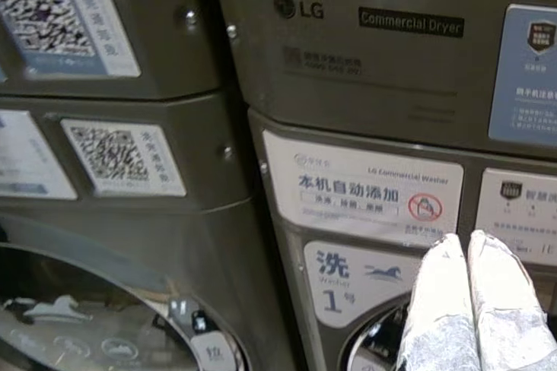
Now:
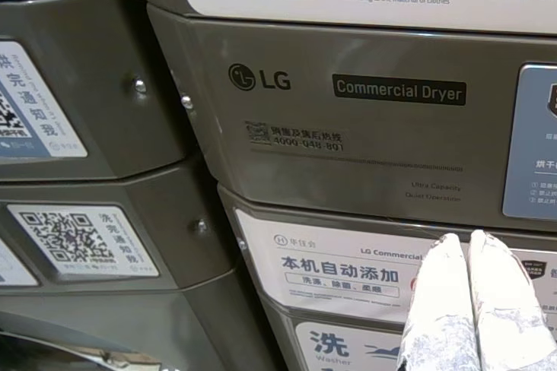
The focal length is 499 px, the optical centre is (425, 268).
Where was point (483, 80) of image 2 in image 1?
[477, 17]
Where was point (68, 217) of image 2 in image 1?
[114, 134]
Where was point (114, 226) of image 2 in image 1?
[153, 144]
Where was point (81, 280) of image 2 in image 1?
[114, 197]
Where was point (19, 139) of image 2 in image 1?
[83, 57]
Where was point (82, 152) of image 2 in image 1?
[136, 72]
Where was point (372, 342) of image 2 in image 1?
[371, 262]
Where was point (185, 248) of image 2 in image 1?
[211, 171]
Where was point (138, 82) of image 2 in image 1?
[189, 14]
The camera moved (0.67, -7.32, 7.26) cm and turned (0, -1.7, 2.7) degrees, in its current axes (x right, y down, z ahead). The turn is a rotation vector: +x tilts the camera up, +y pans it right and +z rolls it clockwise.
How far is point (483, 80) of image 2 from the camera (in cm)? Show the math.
Match in image 1: (477, 17)
Lens distortion: small
Without the rotation = (477, 17) rotated by (0, 1.7, -2.7) degrees = (480, 14)
Parallax in y = 14 - 80 = -66 px
Pixels from centre = 14 - 268 = -254 px
Depth = (focal length * move down - pixels from centre * move ahead) / parallax = (499 * (-7.32) - (-254) * 7.26) / (-66) = (-3652.68 - (-1844.04)) / (-66) = -1808.64 / (-66) = 27.4 cm
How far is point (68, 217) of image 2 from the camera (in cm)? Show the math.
Match in image 1: (114, 134)
Lens distortion: small
Without the rotation = (114, 134) rotated by (0, 1.7, -2.7) degrees = (128, 151)
Parallax in y = 151 - 217 = -66 px
Pixels from centre = 151 - 268 = -117 px
Depth = (focal length * move down - pixels from centre * move ahead) / parallax = (499 * (-7.32) - (-117) * 7.26) / (-66) = (-3652.68 - (-849.42)) / (-66) = -2803.26 / (-66) = 42.5 cm
